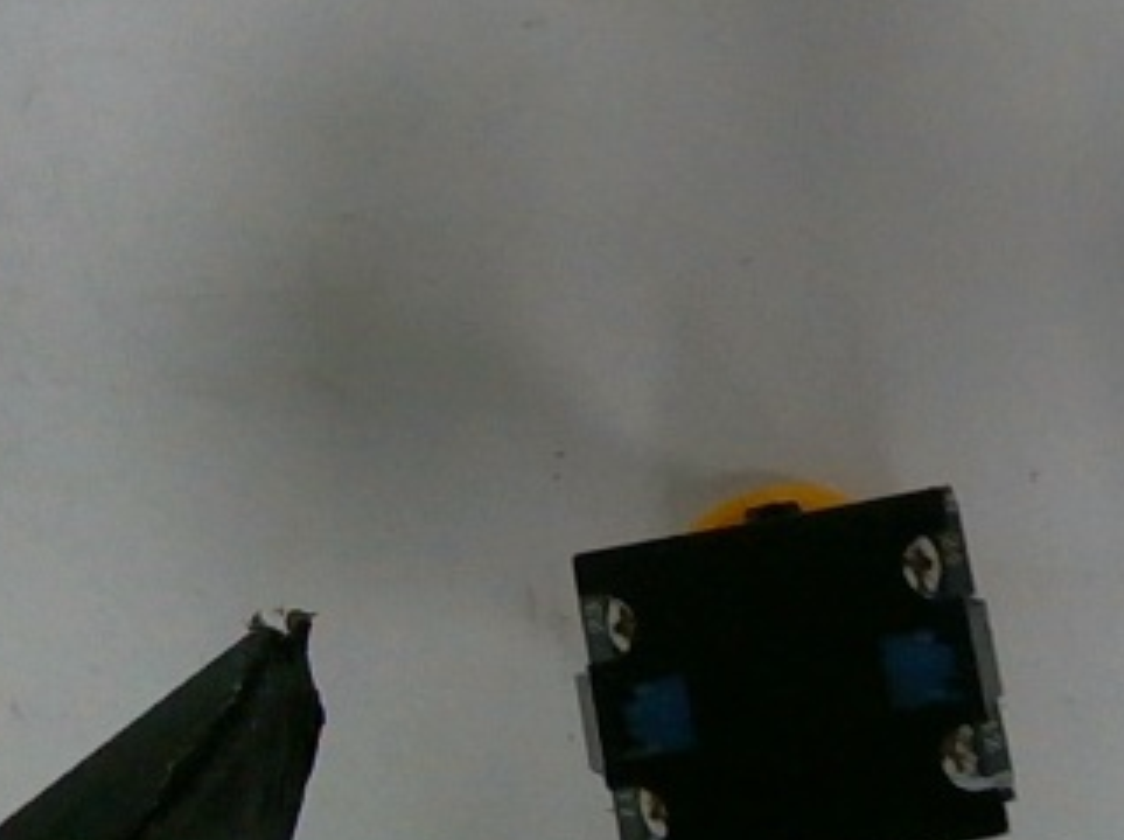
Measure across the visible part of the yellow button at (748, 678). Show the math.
Actual span ≈ 3.5 cm
Opposite edges: (586, 708), (986, 636)
Apparent span = √((986 - 586)² + (708 - 636)²) = 406 px
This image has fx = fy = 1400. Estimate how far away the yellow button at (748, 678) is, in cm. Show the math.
Distance from the camera = focal length × actual span / apparent span = 1400 × 3.5 / 406 = 12.1 cm
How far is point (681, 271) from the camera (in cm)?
19.7
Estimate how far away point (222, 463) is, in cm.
19.5
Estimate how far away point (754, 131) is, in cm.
19.9
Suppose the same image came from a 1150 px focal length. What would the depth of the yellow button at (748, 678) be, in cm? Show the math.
Distance from the camera = focal length × actual span / apparent span = 1150 × 3.5 / 406 = 9.9 cm
